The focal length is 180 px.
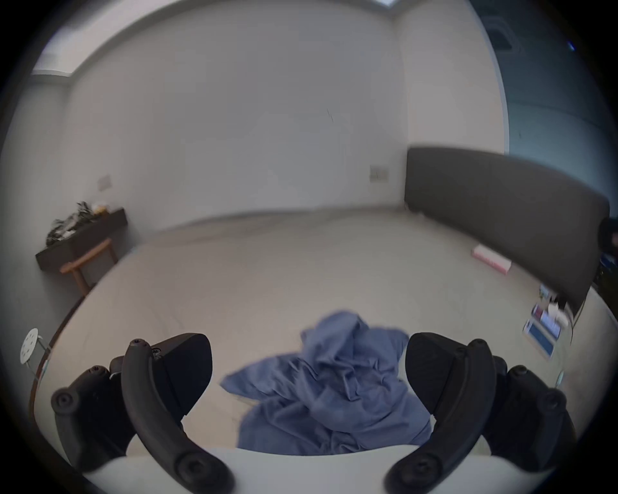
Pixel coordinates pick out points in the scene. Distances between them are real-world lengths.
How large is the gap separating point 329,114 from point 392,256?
1014 millimetres

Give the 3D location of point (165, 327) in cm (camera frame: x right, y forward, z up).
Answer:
(-37.7, 35.3, -20.9)

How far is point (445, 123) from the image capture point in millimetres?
810

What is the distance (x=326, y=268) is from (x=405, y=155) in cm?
127.9

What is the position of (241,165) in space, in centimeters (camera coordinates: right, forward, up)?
(-43.6, 104.7, 52.6)

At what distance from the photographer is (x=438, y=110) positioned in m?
0.818

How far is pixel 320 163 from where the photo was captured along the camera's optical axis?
1156 mm

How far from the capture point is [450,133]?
31.79 inches

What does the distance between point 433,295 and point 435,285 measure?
0.184ft

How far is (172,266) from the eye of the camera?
0.620 m

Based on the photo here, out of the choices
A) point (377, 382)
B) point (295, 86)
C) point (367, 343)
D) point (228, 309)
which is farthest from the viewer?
point (295, 86)

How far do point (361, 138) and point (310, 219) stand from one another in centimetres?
72.6

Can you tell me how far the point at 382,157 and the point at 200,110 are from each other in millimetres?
1338

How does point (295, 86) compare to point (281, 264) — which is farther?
point (295, 86)

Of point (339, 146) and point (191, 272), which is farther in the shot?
point (339, 146)

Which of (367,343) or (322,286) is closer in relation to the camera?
(367,343)

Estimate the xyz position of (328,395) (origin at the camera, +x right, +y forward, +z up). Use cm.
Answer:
(2.5, 19.3, -19.8)

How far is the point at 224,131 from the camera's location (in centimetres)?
92.2

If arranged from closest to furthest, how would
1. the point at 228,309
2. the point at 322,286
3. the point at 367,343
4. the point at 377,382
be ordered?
the point at 377,382 < the point at 367,343 < the point at 228,309 < the point at 322,286

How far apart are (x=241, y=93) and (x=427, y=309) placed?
4.670ft

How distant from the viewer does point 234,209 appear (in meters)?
1.156

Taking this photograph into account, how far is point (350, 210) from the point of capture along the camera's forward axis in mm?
1250

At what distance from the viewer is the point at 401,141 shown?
46.93 inches
